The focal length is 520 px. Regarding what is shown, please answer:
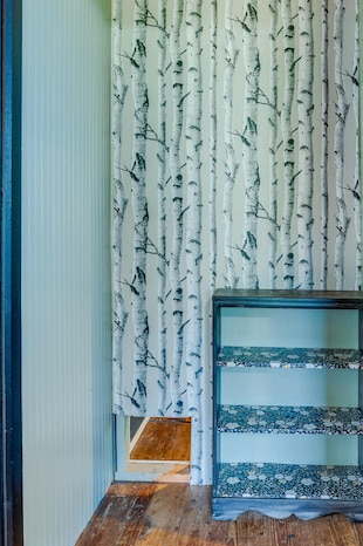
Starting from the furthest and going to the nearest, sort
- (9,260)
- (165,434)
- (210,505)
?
(165,434), (210,505), (9,260)

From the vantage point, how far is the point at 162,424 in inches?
136

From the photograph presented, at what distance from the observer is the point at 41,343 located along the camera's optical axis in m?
1.89

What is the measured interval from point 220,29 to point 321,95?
0.61 m

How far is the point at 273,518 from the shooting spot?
91.9 inches

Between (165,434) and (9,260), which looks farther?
(165,434)

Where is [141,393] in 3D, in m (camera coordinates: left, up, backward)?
(0.19, -0.60, -2.73)

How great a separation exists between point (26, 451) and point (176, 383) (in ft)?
3.33

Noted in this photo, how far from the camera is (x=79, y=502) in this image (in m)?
2.28

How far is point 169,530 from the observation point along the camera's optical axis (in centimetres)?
231

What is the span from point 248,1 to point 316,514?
2445 millimetres

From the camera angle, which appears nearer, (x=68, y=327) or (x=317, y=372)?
(x=68, y=327)

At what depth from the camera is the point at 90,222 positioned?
240cm

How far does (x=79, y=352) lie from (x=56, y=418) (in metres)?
0.31

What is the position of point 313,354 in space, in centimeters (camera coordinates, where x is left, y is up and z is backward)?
(-61, -37, -236)

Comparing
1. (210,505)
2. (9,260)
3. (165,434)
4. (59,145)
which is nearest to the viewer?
(9,260)

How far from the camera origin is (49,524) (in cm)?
198

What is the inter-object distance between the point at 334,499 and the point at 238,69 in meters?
2.06

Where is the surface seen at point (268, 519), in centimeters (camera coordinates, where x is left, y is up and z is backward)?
(-39, -108, -233)

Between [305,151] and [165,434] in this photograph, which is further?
[165,434]

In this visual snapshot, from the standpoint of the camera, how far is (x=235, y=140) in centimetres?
255

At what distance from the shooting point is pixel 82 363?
2322 millimetres

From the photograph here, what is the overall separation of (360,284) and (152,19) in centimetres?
169
